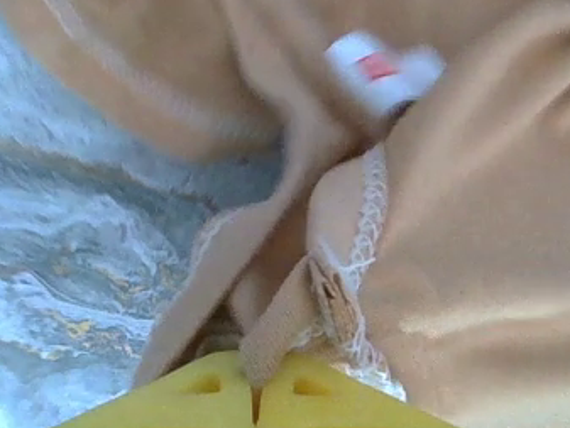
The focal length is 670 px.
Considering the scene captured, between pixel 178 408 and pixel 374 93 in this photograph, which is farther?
pixel 374 93

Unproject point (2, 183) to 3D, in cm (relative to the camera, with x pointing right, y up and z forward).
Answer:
(-8.0, 0.9, 18.3)

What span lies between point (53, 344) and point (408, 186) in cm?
11.3

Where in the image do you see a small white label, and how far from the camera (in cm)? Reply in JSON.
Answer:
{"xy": [381, 66], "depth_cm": 19.2}

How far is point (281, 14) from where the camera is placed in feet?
0.614

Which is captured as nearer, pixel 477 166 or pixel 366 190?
pixel 366 190

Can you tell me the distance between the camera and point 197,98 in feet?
0.630

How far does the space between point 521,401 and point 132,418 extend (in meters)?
0.147

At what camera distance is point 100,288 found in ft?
0.652

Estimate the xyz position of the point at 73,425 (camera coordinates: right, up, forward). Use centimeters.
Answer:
(-2.2, -2.2, 7.1)

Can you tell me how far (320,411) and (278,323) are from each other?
2.0 centimetres

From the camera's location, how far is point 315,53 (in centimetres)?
19.1

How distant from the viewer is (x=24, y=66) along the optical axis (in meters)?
0.178

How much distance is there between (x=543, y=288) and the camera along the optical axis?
0.631 ft

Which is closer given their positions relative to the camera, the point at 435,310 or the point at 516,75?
the point at 435,310

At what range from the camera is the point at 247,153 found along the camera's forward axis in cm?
20.3

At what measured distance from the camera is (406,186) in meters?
0.173

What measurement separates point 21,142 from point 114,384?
0.258ft
